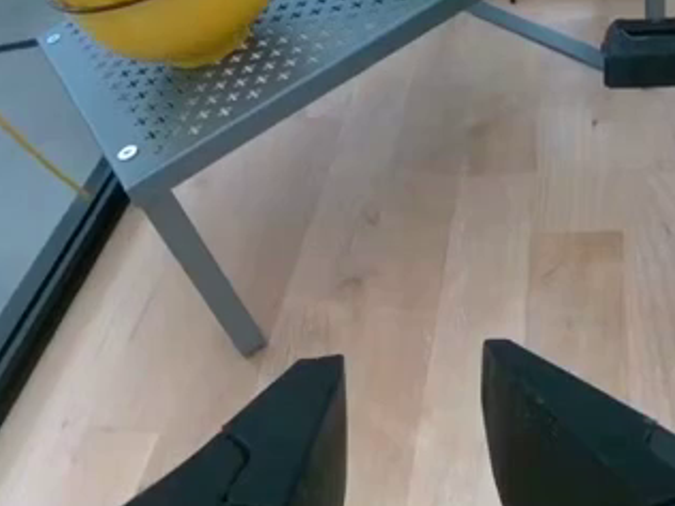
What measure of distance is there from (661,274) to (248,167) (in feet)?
0.949

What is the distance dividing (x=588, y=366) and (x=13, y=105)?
8.590 feet

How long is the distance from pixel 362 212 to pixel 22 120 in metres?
2.302

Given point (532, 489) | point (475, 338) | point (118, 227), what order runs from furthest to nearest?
point (118, 227) > point (475, 338) > point (532, 489)

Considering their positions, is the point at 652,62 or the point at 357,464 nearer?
the point at 652,62

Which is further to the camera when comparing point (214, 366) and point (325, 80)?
point (214, 366)

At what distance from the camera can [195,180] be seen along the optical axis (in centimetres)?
51.6

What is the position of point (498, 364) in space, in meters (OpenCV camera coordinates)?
(0.022, 0.015, 0.095)

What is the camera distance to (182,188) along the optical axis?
51.5 centimetres

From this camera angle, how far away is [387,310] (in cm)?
37.9

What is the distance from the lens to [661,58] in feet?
0.878

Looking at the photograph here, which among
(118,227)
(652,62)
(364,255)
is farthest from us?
(118,227)

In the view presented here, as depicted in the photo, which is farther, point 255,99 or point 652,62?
point 255,99

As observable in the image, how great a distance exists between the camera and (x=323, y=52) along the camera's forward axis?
1.044ft

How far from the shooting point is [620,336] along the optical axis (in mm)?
324

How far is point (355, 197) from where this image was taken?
1.468ft

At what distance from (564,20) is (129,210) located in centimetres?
35.3

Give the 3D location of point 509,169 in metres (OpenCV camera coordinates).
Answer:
(0.105, -0.051, 0.420)

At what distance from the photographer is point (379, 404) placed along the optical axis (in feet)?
1.120

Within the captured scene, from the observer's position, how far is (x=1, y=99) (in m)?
2.576

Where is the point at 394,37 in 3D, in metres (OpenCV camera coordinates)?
(0.026, -0.099, 0.316)

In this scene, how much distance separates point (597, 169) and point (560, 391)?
344 mm

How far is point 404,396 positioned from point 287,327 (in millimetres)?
86
